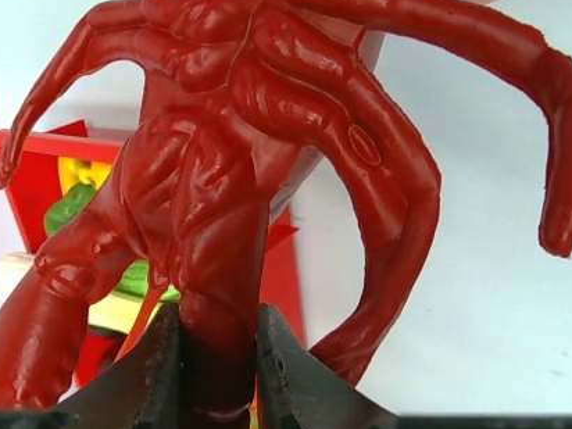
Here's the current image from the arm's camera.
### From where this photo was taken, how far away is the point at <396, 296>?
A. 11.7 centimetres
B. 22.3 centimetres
A.

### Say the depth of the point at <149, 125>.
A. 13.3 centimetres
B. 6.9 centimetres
A.

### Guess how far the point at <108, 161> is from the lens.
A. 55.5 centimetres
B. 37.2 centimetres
B.

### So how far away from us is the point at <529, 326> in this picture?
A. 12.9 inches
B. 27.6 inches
A.

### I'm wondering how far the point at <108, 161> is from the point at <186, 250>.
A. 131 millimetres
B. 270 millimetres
B.

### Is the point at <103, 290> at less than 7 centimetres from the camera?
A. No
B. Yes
A.

